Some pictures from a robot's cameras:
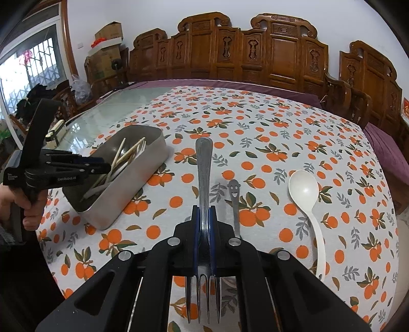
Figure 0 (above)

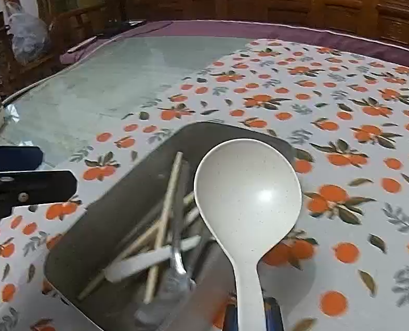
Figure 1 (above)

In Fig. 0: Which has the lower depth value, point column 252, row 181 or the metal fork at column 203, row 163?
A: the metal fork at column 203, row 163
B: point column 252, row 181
A: the metal fork at column 203, row 163
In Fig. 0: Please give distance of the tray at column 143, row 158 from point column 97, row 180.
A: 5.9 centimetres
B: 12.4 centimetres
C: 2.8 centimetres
B: 12.4 centimetres
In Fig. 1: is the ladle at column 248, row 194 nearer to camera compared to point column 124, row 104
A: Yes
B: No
A: Yes
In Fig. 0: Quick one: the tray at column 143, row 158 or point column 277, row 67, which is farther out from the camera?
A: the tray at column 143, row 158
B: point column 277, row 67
B: point column 277, row 67
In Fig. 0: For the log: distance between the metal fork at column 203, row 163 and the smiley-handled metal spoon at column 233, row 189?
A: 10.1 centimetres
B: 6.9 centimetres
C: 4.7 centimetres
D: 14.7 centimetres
A: 10.1 centimetres
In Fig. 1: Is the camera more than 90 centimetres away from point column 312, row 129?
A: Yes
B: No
B: No
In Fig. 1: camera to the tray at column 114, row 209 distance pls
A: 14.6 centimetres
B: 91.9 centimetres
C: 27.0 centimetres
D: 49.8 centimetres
C: 27.0 centimetres
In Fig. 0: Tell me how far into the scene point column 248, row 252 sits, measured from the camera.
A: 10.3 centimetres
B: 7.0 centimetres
B: 7.0 centimetres
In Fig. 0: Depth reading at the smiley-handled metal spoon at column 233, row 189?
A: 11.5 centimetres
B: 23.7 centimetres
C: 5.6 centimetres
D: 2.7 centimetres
B: 23.7 centimetres
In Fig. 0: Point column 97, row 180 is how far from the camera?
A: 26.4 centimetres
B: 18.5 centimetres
A: 26.4 centimetres
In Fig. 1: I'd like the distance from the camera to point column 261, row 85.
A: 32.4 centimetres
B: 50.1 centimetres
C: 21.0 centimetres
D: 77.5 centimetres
B: 50.1 centimetres
